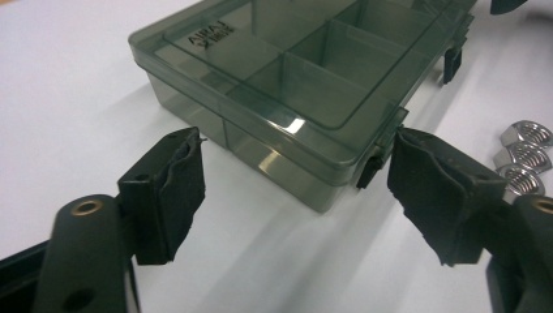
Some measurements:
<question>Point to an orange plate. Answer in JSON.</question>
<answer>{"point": null}</answer>
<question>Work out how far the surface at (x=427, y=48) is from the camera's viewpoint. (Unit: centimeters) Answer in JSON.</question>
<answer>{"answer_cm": 15.7}</answer>
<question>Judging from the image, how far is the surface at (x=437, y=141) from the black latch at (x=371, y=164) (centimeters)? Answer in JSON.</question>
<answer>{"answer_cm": 4.5}</answer>
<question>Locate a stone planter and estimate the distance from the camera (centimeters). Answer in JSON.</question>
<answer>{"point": null, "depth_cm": null}</answer>
